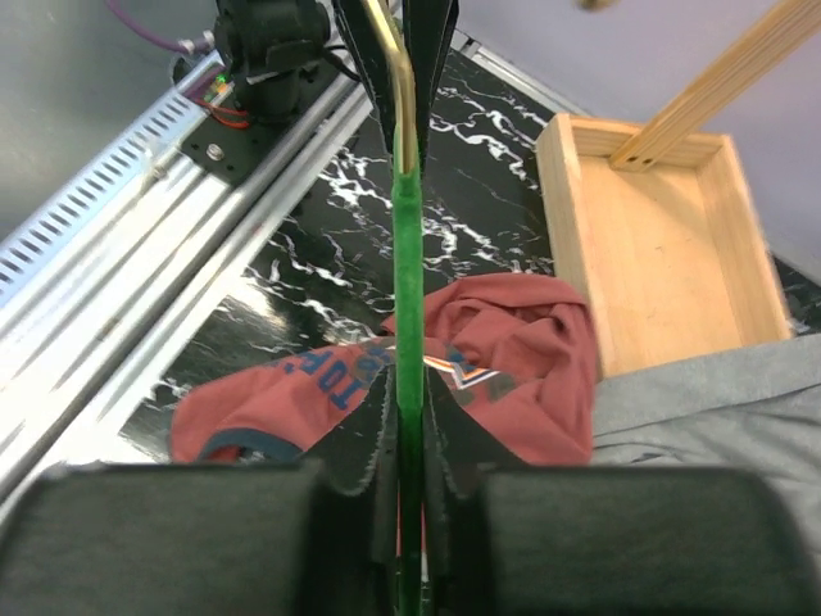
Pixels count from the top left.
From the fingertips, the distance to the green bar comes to 0.060 m.
